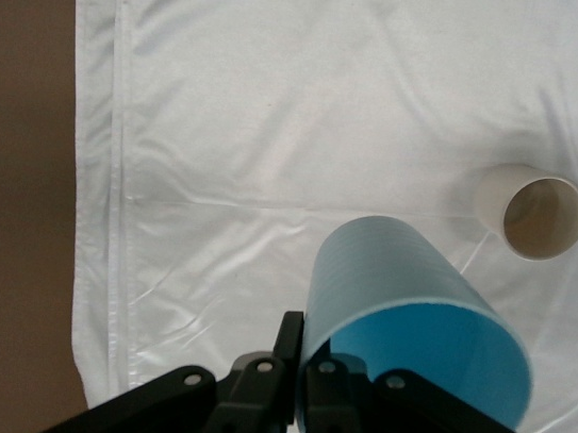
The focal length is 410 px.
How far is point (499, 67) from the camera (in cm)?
46.5
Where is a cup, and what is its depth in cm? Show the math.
Pixel: (533, 207)
Edge pixels: (491, 170), (573, 242)
Size in pixels = √((573 − 491)² + (242 − 170)²) = 109 px
Actual size ≈ 11.6 cm
Depth = focal length × actual size / size in pixels = 410 × 11.6 / 109 = 43.6 cm
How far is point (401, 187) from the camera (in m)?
0.49
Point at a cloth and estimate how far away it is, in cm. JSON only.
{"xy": [282, 86], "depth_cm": 45.8}
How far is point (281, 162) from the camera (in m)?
0.48
